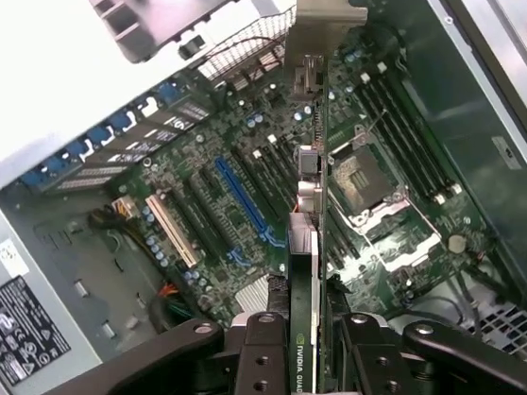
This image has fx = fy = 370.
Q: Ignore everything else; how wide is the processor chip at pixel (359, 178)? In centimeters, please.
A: It measures about 4.7 cm.
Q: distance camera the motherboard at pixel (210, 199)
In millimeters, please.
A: Roughly 400 mm.
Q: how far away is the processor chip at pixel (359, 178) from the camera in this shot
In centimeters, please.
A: 39.7 cm.
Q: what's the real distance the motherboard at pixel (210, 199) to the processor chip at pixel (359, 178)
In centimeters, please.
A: My estimate is 16.1 cm.
